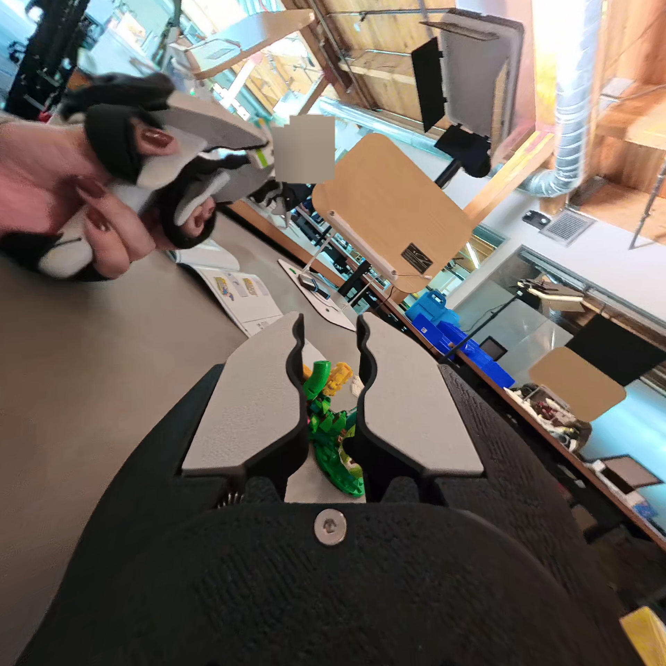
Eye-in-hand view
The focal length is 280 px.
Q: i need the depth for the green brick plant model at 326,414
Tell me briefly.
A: The green brick plant model at 326,414 sits about 0.248m away.
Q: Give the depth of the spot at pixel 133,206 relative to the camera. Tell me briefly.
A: It's about 0.177m away.
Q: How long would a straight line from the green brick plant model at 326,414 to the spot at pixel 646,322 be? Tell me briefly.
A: About 4.287m.
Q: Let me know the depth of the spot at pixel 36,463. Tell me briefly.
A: Roughly 0.110m.
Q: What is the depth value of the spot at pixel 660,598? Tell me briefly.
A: I'd estimate 2.578m.
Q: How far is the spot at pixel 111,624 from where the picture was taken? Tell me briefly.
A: About 0.040m from the camera.
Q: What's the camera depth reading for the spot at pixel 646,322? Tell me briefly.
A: That's 2.956m.
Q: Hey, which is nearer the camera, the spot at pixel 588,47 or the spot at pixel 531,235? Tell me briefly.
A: The spot at pixel 588,47 is closer.
